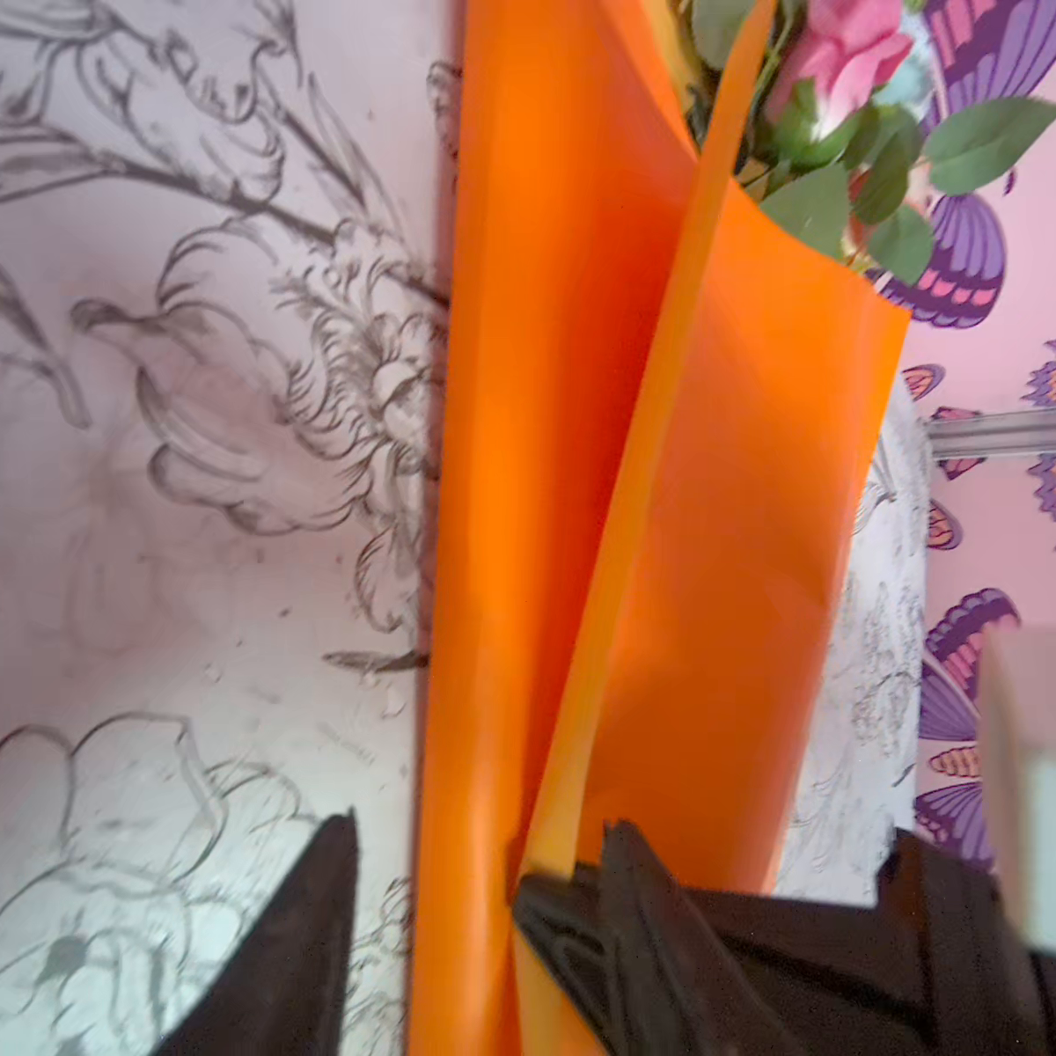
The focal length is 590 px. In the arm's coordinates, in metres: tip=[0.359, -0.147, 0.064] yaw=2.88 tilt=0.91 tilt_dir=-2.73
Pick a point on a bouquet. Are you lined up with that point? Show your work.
Bouquet: at (841, 166)
Spot straight below the gripper: (295, 768)
Error right in the image ≈ 0.226 m
Error up in the image ≈ 0.202 m
Image right, in the arm's axes = (cos(yaw), sin(yaw)) = (cos(2.88), sin(2.88)) = (-0.966, 0.259)
Image up, in the arm's axes = (-sin(yaw), cos(yaw)) = (-0.259, -0.966)
Move = error right * image right + error up * image up = 0.226 * (-0.966, 0.259) + 0.202 * (-0.259, -0.966) = (-0.271, -0.137) m
Goal = tip + move = (0.359, -0.147) + (-0.271, -0.137) = (0.088, -0.284) m
Distance to move = sqrt((-0.271)^2 + (-0.137)^2) = 0.304 m
Lined up (within 0.02 m)? 0.304 >= 0.02, so no
